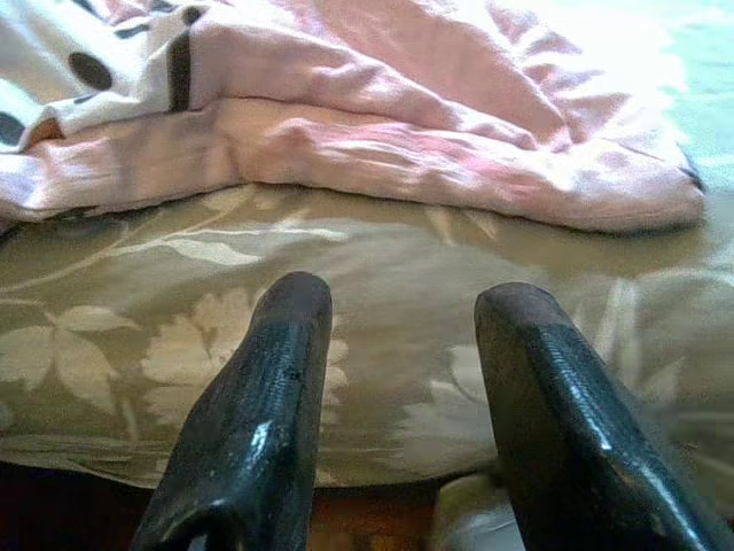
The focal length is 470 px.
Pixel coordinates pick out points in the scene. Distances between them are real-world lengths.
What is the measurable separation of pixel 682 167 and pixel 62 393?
1.082 ft

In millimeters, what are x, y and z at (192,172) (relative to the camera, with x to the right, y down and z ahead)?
(-91, -53, 237)

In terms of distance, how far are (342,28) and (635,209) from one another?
0.619ft

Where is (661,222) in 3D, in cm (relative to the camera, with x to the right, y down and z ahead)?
(13.9, -2.5, 21.5)

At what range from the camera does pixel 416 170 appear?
0.738 feet

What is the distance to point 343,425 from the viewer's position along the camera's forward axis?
0.242m

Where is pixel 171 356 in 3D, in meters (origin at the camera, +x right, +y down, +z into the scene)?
(-0.099, 0.041, 0.230)

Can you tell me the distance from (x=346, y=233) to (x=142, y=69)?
0.417 feet

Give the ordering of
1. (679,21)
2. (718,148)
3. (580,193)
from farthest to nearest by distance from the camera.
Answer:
(679,21) > (718,148) > (580,193)

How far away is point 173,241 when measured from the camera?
0.232m

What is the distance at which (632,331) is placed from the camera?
0.217 m

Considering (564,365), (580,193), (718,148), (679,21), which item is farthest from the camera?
(679,21)

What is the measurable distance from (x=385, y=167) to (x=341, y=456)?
165mm

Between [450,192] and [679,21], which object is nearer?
[450,192]

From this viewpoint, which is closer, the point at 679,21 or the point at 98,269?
the point at 98,269

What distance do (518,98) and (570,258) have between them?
0.092m

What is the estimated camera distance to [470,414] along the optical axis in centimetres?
23.0

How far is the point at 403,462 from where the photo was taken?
266 mm

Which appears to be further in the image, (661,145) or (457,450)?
(457,450)

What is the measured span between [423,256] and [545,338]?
0.156m

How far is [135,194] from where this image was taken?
0.751ft

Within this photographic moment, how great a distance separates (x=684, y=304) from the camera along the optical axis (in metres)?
0.216

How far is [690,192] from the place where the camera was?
0.210 metres
